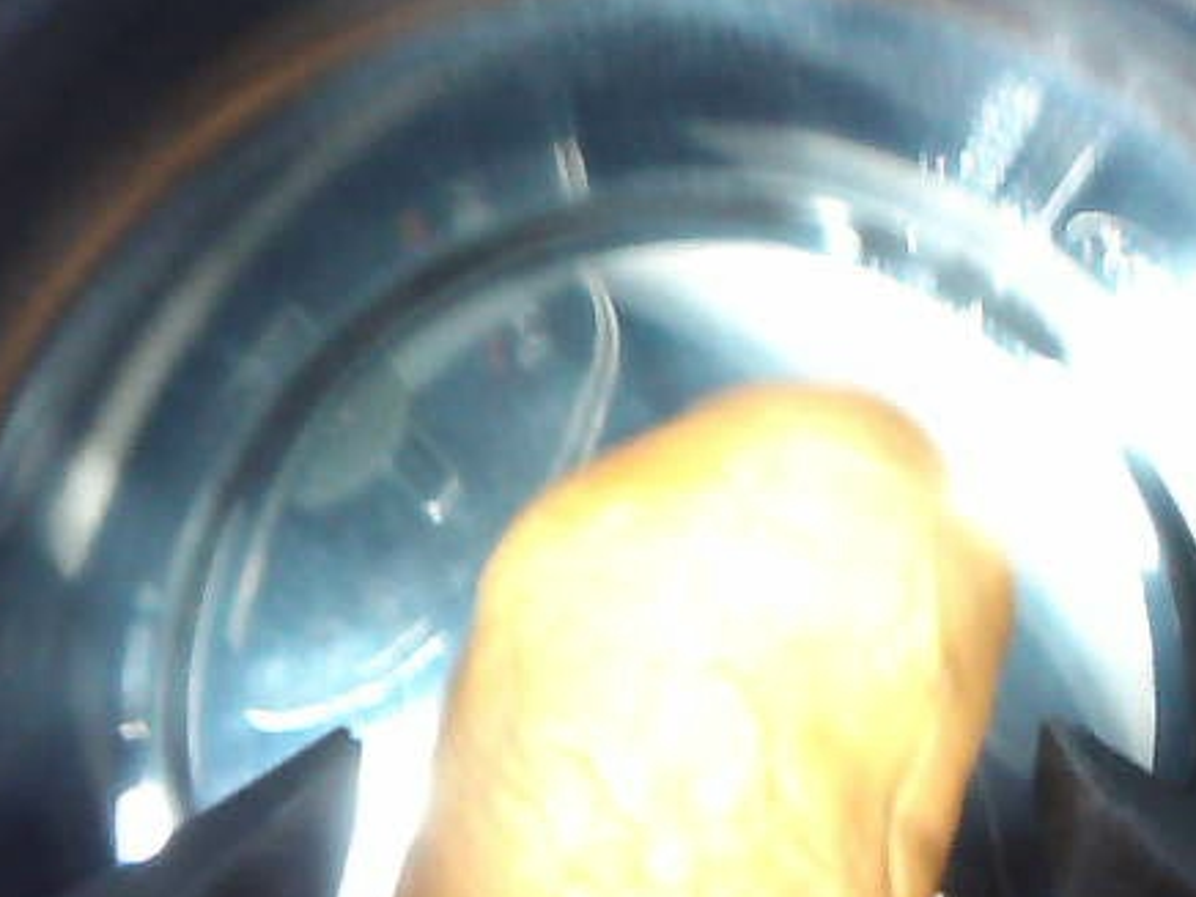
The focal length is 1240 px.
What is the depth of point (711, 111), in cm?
15.8
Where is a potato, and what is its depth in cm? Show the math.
Pixel: (711, 733)
Endpoints: (443, 725), (948, 842)
Apparent span = √((948 − 443)² + (842 − 725)²) = 518 px
Actual span ≈ 4.2 cm
Distance = focal length × actual span / apparent span = 1240 × 4.2 / 518 = 10.1 cm
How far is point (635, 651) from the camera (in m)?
0.098
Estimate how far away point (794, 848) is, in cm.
9.3
